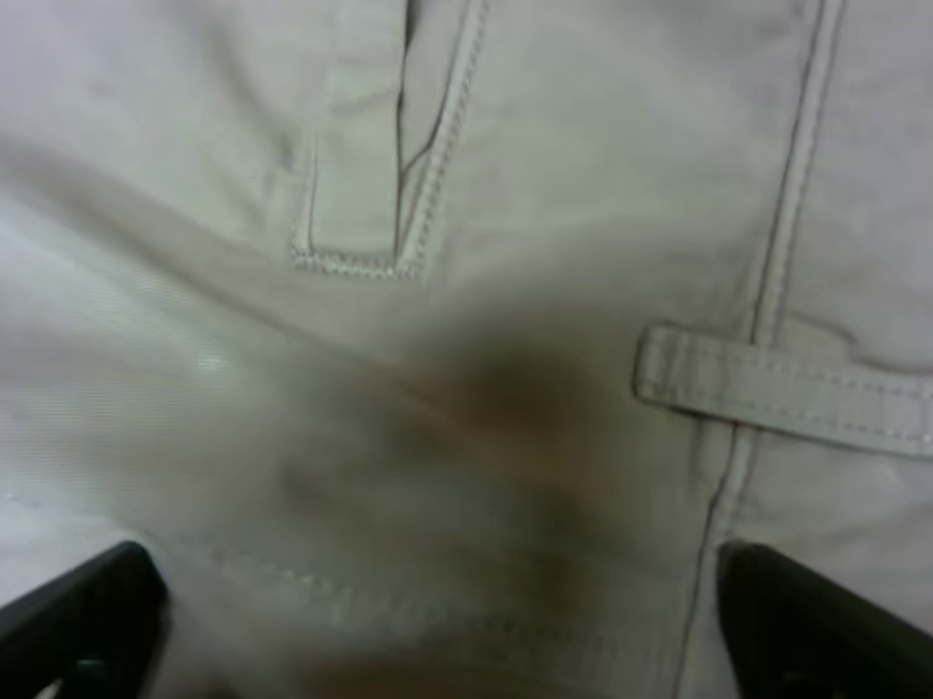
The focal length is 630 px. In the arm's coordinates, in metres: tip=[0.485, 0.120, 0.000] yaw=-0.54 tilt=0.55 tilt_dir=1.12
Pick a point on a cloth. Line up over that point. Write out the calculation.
Cloth: at (444, 303)
Going straight down, the gripper lands at: (442, 568)
Offset right in the image ≈ 0.001 m
Offset up in the image ≈ 0.044 m
Image right, in the arm's axes = (cos(yaw), sin(yaw)) = (cos(-0.54), sin(-0.54)) = (0.858, -0.514)
Image up, in the arm's axes = (-sin(yaw), cos(yaw)) = (0.514, 0.858)
Move = offset right · image right + offset up · image up = 0.001 · (0.858, -0.514) + 0.044 · (0.514, 0.858) = (0.023, 0.037) m
New position = tip + move = (0.485, 0.120) + (0.023, 0.037) = (0.508, 0.157) m
Distance to move = √(0.023² + 0.037²) = 0.044 m
Lined up to begin with (within 0.02 m)? 0.044 ≥ 0.02, so no
